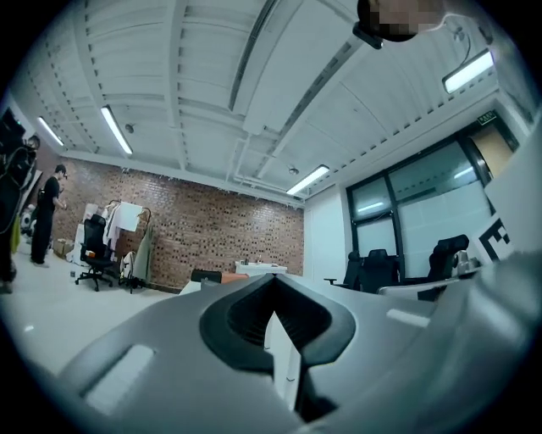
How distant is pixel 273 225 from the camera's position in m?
3.199

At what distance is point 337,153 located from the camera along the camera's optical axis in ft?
6.883

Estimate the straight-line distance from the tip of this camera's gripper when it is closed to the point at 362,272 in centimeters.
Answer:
195.1

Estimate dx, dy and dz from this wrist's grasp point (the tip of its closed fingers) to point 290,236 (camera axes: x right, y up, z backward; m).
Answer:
(0.451, -0.548, -3.206)

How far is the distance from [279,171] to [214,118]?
5.485ft

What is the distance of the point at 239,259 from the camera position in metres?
2.615

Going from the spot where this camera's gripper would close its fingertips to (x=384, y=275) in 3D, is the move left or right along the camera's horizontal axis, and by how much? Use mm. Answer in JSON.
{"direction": "right", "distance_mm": 1454}

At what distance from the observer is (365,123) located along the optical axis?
1.416 metres

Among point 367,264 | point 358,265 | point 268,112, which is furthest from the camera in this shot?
point 358,265

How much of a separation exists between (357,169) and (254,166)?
7.114ft

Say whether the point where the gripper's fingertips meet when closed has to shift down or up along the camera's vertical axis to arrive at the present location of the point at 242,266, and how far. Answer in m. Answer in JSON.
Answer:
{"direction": "down", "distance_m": 0.906}

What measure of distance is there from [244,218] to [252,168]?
1.159 metres

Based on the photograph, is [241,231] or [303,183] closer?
[303,183]

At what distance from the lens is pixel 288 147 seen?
6.999 feet

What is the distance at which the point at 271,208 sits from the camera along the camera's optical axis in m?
3.298

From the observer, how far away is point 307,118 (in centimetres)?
154.1

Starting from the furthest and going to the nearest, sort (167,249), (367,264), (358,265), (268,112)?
(167,249)
(358,265)
(367,264)
(268,112)

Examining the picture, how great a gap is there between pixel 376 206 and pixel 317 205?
4.666 feet

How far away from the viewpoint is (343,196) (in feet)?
8.631

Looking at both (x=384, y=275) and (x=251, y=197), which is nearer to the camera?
(x=384, y=275)

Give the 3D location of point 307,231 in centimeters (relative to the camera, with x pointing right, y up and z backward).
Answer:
(95.4, -48.0, -337.4)

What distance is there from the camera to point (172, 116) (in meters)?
1.276

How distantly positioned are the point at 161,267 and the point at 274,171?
3118 millimetres

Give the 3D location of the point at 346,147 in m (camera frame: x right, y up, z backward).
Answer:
(1.324, 1.185, -1.949)

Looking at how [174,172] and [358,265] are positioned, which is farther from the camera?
[174,172]

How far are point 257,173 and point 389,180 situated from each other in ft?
9.328

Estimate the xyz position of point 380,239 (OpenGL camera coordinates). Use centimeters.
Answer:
(200.1, -47.0, -193.3)
